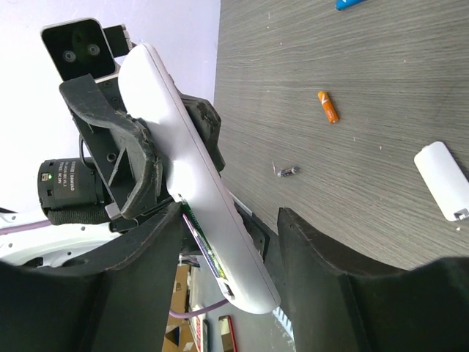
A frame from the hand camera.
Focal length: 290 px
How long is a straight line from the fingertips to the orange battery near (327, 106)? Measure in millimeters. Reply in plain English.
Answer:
From the end effector fingertips to the orange battery near (327, 106) it is 229 millimeters.
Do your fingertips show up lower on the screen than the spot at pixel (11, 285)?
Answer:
No.
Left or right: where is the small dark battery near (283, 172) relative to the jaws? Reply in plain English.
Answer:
In the photo, the small dark battery near (283, 172) is found to the right of the gripper.
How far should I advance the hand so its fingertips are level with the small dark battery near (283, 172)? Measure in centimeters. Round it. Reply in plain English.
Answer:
The along-axis distance from the fingertips to the small dark battery near (283, 172) works out to 19 centimeters.
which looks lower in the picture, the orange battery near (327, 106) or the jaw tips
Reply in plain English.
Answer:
The jaw tips are lower in the picture.
